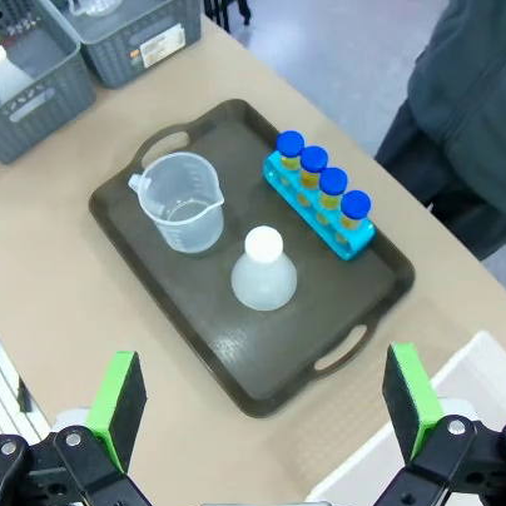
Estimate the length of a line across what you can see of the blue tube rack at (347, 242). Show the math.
Actual size: about 17.5 cm
Edge pixels: (270, 154), (363, 247)
Size in the image = sqrt((363 - 270)^2 + (247 - 154)^2) = 132 px
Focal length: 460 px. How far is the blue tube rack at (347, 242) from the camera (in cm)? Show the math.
Depth = focal length * actual size / size in the image = 460 * 17.5 / 132 = 61.0 cm
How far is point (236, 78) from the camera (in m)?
0.74
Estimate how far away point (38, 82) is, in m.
0.59
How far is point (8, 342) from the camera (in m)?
0.57
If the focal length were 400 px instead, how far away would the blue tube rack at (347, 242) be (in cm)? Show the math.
Depth = focal length * actual size / size in the image = 400 * 17.5 / 132 = 53.0 cm
